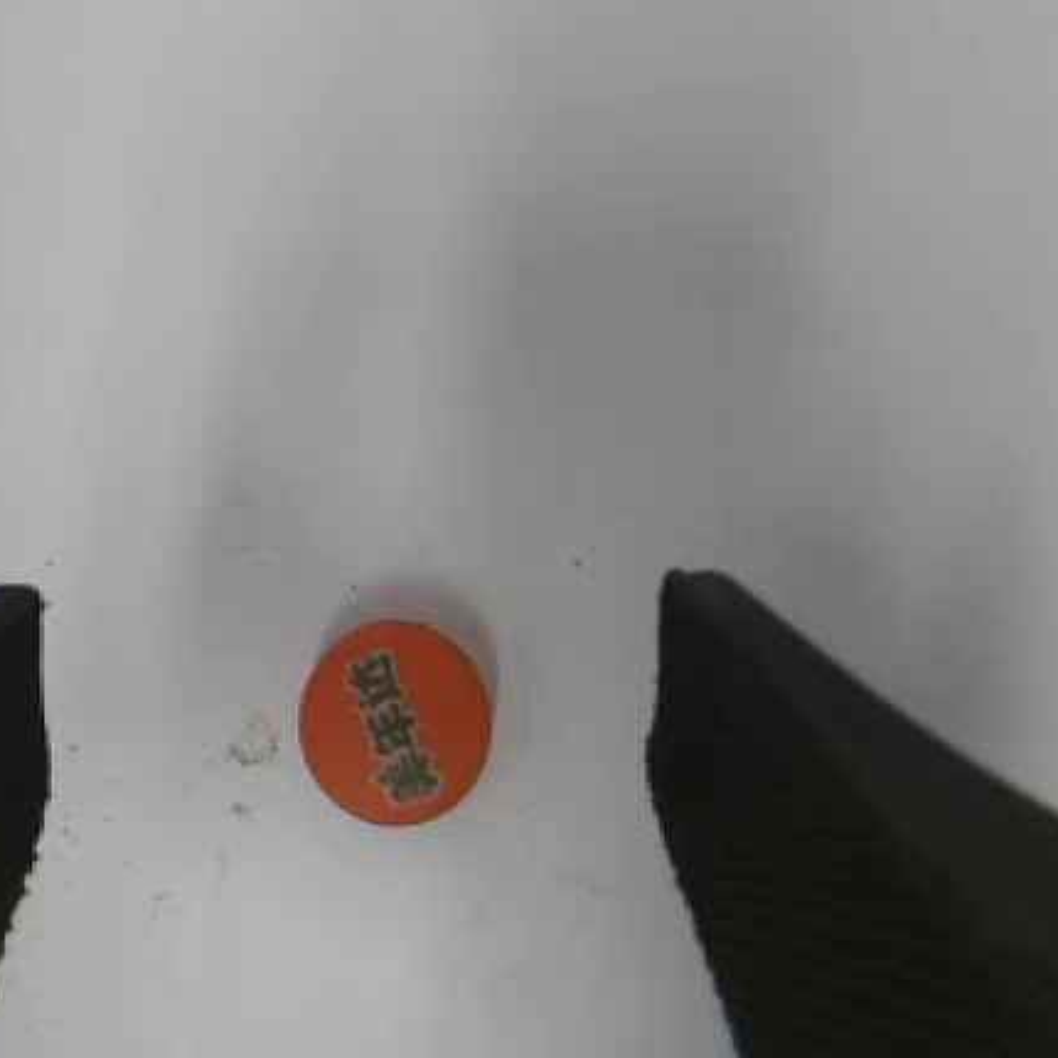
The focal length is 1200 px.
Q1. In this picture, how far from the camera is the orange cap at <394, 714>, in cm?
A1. 16.9 cm

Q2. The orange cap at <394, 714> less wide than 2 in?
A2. yep

